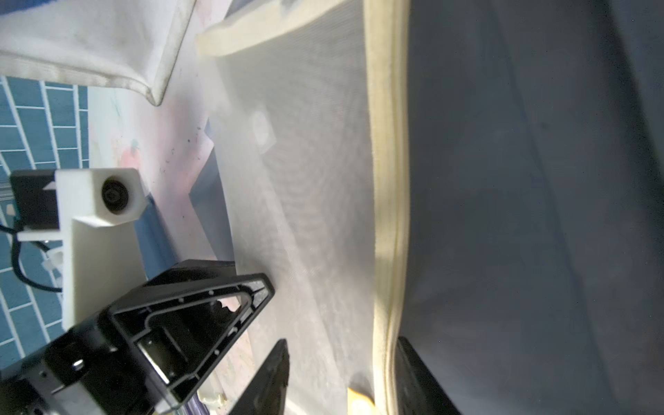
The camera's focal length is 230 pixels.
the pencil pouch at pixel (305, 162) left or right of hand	left
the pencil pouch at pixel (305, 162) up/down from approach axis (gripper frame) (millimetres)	up 58
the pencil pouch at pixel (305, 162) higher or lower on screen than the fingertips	higher
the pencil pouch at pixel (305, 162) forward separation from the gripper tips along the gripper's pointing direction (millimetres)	50
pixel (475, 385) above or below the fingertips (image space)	below
